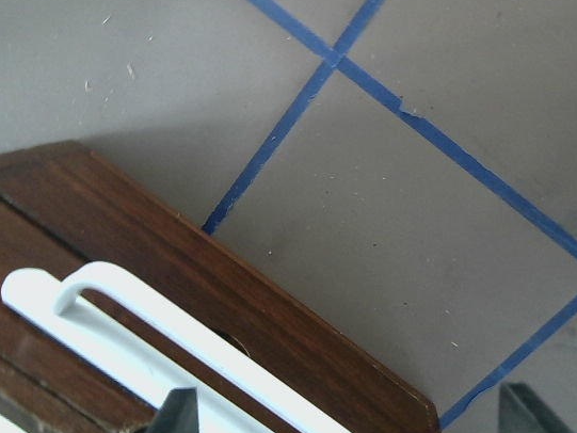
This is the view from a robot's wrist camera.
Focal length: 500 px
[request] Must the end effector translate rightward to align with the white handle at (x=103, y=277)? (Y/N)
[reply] N
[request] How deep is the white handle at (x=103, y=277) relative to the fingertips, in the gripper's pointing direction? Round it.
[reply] 2in from the fingertips.
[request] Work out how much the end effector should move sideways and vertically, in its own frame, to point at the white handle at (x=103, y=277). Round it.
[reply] It's 4in to the left and 1in up in the gripper's frame.
